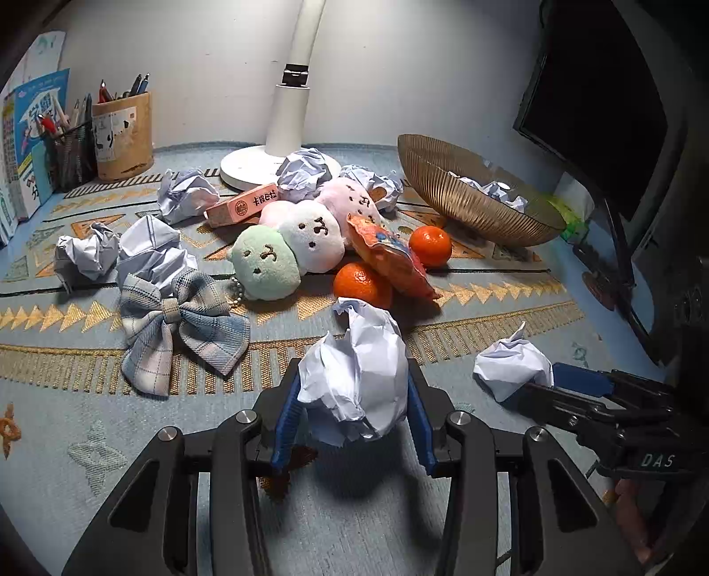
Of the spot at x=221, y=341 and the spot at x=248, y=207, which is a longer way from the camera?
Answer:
the spot at x=248, y=207
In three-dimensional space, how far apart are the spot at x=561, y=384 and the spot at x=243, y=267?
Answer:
24.3 cm
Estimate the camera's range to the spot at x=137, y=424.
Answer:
9.6 cm
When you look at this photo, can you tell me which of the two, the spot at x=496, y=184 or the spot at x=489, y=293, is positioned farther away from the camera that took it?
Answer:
the spot at x=496, y=184
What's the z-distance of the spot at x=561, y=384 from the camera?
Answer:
15.5 cm
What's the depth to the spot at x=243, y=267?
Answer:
15.6 cm
